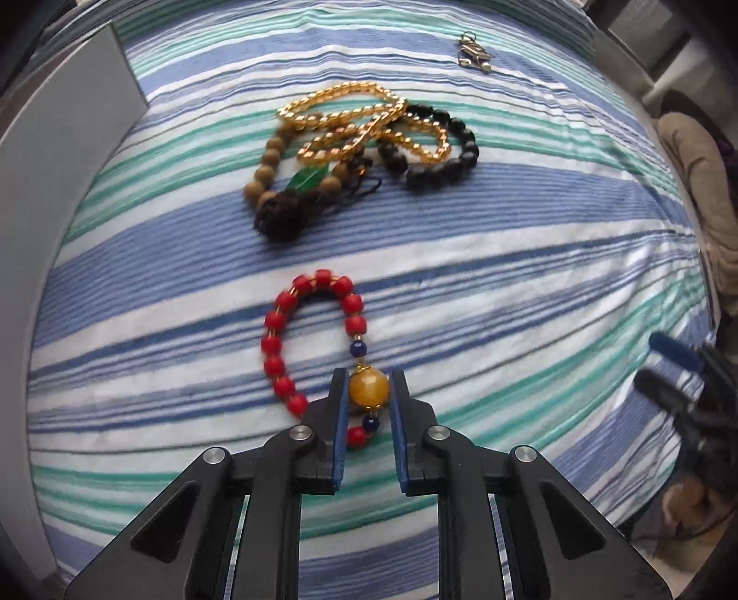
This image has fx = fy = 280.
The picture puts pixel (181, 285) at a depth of 12 cm.
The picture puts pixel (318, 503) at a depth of 11 cm.
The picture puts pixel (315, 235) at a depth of 13 cm.
